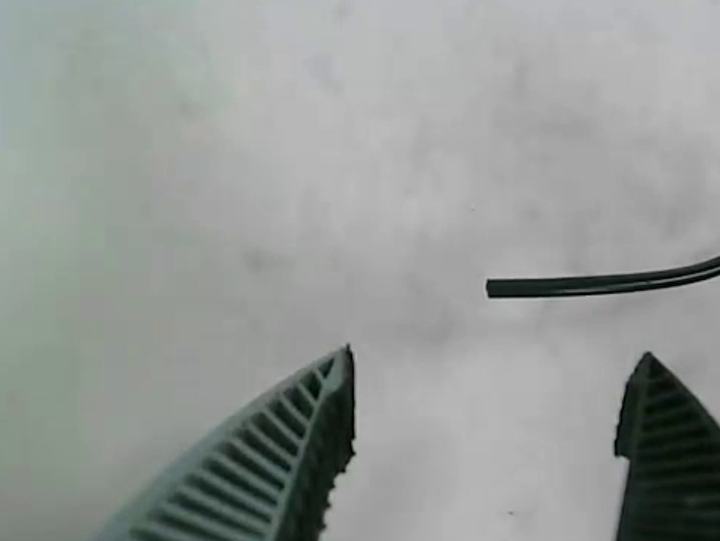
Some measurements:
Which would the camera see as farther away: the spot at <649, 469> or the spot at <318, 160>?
spot at <318, 160>

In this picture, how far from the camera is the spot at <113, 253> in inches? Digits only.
7.1

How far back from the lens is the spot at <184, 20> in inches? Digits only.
7.4

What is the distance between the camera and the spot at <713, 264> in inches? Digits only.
6.2

